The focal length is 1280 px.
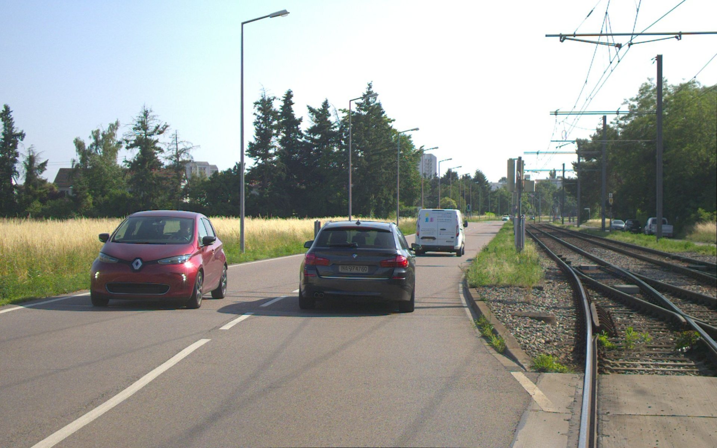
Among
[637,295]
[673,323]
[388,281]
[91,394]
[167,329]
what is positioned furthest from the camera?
[637,295]

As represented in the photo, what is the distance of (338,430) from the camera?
8755 mm

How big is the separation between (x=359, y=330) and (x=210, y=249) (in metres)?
4.73

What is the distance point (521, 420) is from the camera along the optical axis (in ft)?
31.2

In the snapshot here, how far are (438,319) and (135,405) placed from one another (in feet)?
32.6

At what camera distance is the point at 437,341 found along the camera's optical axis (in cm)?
1588

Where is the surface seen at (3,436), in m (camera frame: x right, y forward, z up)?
(-2.29, 8.32, -1.40)

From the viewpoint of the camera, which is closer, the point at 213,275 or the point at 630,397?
the point at 630,397

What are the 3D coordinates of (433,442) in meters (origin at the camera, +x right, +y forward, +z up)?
(0.52, 8.58, -1.48)

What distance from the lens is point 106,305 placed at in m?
20.2

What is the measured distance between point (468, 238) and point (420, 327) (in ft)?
114

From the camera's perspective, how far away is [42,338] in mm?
14744

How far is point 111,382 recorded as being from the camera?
1112 cm

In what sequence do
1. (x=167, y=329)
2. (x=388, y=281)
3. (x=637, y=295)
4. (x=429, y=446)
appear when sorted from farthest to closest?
(x=637, y=295), (x=388, y=281), (x=167, y=329), (x=429, y=446)

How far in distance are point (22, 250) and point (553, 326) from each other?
1164 centimetres

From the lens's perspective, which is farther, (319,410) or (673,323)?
(673,323)

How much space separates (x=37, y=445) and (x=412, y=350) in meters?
7.13

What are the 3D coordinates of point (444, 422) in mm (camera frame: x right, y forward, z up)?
(646, 9314, -1471)

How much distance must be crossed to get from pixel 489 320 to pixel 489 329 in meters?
0.90

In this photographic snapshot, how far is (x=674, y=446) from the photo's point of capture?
8606 millimetres

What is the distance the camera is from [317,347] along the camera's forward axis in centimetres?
1452

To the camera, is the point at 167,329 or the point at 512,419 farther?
the point at 167,329

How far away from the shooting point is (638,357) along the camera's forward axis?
16.0 meters
